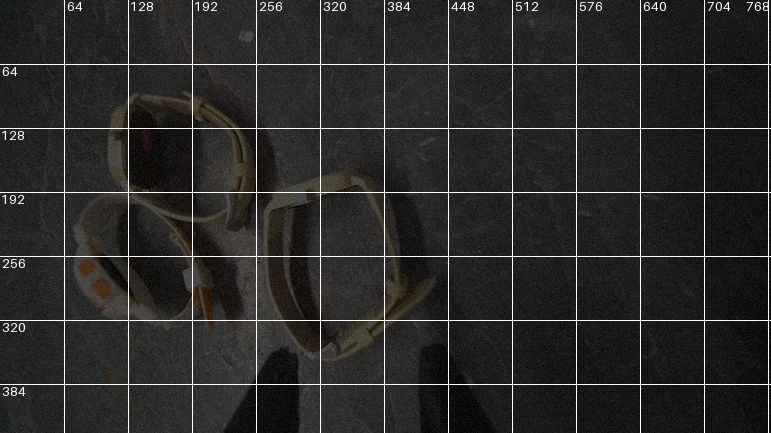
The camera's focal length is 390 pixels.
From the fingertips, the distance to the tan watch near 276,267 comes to 72 mm.
